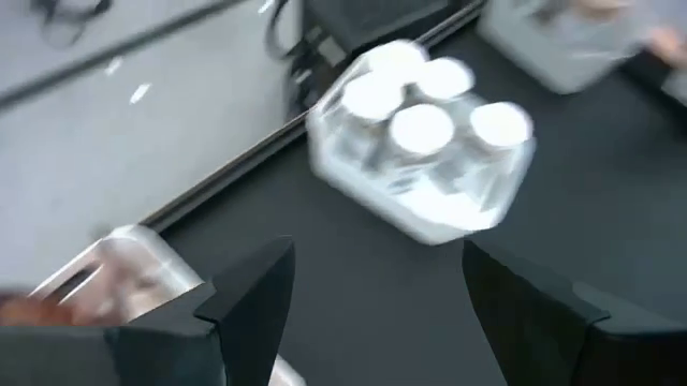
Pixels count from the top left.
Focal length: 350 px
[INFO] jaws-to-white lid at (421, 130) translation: 0.05m right, 0.01m up and 0.20m forward
